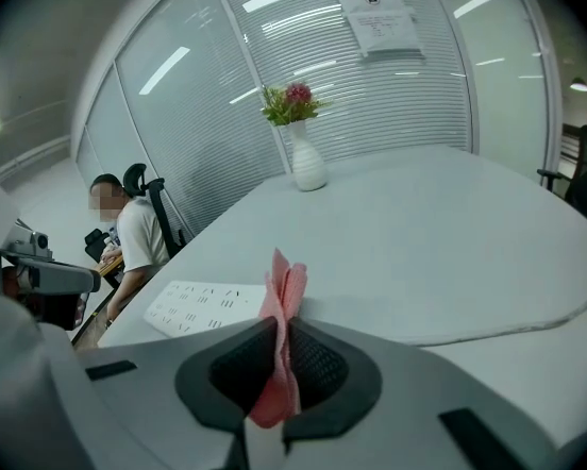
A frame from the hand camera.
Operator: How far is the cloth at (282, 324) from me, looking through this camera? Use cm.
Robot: Looks like 9.9 centimeters.
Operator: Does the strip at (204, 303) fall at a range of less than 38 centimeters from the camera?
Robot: yes
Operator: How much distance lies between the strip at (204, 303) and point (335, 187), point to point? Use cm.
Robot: Looks like 42.1 centimeters.
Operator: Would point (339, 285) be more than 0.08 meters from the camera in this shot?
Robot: yes
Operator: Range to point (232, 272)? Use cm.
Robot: Point (232, 272) sits about 24.9 centimeters away.
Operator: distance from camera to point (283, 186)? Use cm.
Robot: I'd estimate 65.4 centimeters.
